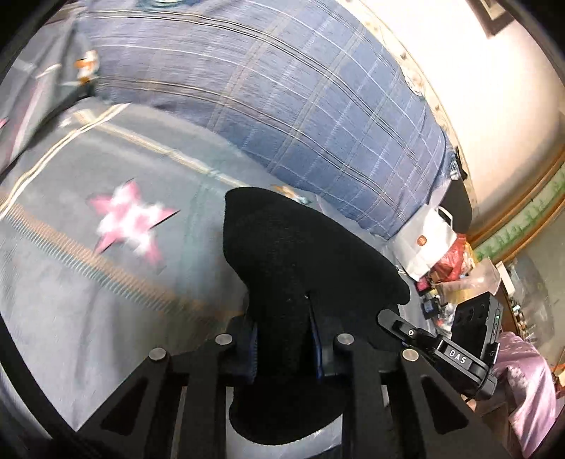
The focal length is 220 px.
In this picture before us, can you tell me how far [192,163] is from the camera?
28.2 centimetres

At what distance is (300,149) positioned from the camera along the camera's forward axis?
1.438 ft

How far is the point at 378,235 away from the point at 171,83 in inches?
27.78

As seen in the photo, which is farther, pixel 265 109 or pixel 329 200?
pixel 329 200

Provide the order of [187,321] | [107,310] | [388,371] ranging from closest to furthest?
[388,371] → [107,310] → [187,321]

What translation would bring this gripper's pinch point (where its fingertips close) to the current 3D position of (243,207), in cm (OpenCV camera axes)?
(-2.7, -6.0, 2.2)

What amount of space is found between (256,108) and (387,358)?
16.95 inches

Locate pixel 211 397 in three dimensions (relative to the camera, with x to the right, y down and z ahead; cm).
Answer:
(-2.1, 4.6, 5.0)

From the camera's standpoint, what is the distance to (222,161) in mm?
336

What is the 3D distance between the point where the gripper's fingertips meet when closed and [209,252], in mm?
119

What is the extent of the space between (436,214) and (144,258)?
0.76 meters

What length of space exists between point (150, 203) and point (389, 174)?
577 millimetres

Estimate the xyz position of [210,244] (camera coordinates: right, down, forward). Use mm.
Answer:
(-77, 3, 226)

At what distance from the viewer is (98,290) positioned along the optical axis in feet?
0.41

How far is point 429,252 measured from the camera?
57.7 centimetres

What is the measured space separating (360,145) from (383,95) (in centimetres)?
15.6

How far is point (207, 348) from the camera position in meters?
0.07

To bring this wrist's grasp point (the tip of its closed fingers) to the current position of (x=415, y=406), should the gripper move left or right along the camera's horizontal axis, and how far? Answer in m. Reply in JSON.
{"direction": "right", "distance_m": 0.040}

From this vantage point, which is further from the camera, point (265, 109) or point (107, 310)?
point (265, 109)

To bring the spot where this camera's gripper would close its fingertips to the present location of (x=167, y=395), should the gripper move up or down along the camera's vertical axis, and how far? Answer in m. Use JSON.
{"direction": "down", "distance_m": 0.018}

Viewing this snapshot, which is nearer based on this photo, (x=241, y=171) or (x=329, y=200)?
(x=241, y=171)

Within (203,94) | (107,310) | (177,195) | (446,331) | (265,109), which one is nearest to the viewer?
(107,310)

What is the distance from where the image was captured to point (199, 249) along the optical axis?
8.44 inches

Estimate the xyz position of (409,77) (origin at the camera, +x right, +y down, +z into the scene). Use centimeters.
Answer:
(36.4, -46.9, 40.0)

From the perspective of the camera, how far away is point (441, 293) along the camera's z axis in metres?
0.60

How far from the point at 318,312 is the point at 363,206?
1.789ft

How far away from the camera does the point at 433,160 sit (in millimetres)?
558
